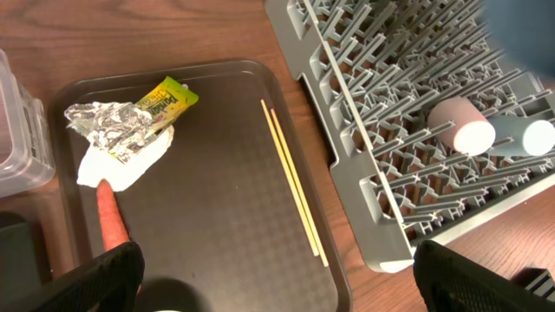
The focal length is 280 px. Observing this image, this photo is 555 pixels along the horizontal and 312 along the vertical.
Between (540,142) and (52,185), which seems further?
(540,142)

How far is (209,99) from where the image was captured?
1.346 ft

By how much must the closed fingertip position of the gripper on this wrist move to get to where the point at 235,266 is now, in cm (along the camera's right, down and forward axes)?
(-5.6, 10.7, 26.4)

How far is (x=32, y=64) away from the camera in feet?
1.174

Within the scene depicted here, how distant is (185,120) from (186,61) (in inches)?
3.75

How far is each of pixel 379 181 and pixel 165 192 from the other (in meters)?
0.276

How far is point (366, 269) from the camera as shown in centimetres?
41.0

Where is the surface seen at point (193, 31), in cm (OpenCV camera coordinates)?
(-13.4, -19.5, 43.8)

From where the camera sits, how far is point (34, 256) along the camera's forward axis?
0.989 ft

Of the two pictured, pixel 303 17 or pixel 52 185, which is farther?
pixel 303 17

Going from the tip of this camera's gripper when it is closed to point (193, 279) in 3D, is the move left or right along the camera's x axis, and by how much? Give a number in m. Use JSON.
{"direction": "left", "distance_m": 0.104}

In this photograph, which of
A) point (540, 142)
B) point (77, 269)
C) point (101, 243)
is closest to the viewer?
point (77, 269)

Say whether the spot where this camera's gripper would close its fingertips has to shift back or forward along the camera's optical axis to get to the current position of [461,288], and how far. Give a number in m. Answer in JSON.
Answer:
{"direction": "back", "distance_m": 0.022}

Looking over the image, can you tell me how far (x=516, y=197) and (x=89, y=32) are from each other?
2.391 feet

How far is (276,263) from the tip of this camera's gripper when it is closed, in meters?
0.300

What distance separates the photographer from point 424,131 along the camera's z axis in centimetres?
39.8

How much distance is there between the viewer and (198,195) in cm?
36.9

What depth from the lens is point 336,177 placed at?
42.3 centimetres

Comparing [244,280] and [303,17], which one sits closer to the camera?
[244,280]

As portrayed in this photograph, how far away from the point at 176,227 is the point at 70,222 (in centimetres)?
11.5

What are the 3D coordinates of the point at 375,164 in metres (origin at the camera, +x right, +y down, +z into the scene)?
(0.118, 0.010, 0.348)

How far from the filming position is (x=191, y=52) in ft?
1.399

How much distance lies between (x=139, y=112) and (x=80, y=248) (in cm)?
16.9

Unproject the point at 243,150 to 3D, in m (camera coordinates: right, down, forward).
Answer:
(-0.052, -0.008, 0.404)

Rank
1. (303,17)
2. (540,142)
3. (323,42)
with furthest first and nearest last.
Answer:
(540,142) > (303,17) > (323,42)

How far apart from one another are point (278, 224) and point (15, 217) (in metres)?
0.302

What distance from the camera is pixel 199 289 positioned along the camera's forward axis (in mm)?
340
